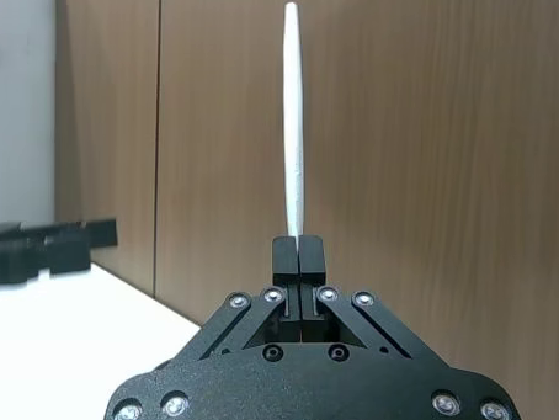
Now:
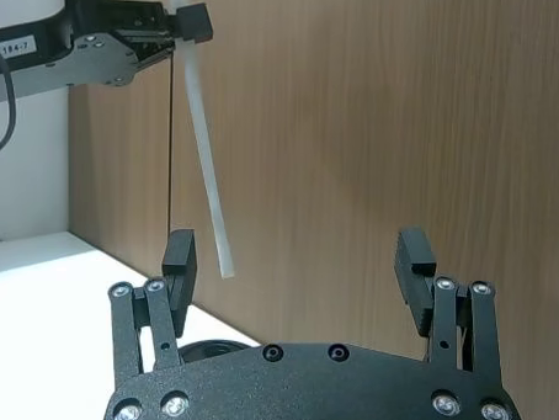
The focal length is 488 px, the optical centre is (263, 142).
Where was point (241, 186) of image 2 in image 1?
[228, 196]
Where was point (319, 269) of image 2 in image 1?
hidden
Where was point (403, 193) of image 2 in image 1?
[383, 205]
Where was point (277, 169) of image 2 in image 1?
[263, 179]
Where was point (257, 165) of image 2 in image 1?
[244, 176]
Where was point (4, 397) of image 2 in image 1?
out of view
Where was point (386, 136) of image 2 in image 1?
[366, 150]
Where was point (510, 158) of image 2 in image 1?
[482, 173]
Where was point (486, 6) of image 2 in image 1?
[461, 29]
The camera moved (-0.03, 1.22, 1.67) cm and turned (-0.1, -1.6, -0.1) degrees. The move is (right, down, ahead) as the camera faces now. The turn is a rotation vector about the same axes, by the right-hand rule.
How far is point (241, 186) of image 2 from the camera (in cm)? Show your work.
Match in image 1: (228, 196)
Lens distortion: small
With the camera's turn undone = (228, 196) rotated by (0.1, 1.6, 0.1) degrees = (242, 195)
Disparity in y = 195 - 186 = 9 px, too small to triangulate
Estimated depth ≈ 58.6 cm
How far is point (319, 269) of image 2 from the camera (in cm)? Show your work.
Match in image 1: hidden, so can't triangulate
Estimated depth ≈ 50.2 cm
